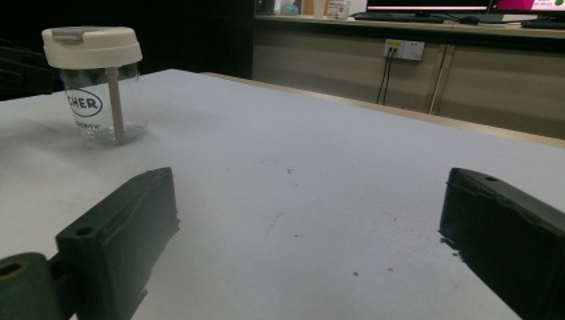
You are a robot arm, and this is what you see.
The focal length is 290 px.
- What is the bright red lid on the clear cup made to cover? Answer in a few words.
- The lid is off-white, not red.
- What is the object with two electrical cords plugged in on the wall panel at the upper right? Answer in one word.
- Outlet
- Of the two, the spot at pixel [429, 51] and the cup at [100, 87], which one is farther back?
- the spot at pixel [429, 51]
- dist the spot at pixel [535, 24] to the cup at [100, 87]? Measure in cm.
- 156.8 cm
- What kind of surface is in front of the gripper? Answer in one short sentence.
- It is a flat white tabletop with a few small dark marks on it.
